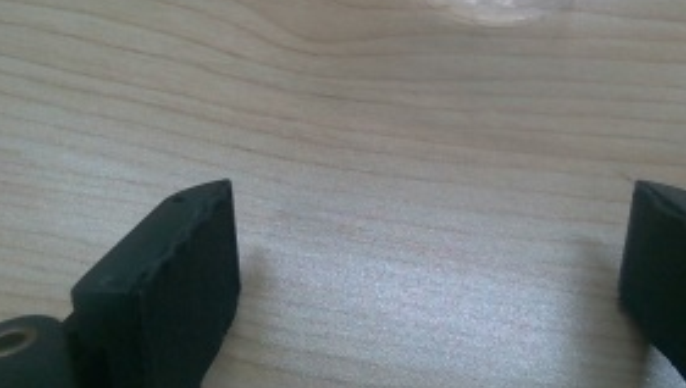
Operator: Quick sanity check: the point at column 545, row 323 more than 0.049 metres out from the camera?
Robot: Yes
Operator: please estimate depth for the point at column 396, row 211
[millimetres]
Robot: 113 millimetres
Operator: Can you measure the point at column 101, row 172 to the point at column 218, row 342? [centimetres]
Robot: 5.5 centimetres
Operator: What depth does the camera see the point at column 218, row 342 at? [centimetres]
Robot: 9.1 centimetres
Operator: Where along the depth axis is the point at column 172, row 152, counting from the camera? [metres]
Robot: 0.124 metres
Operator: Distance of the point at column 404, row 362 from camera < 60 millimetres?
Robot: No
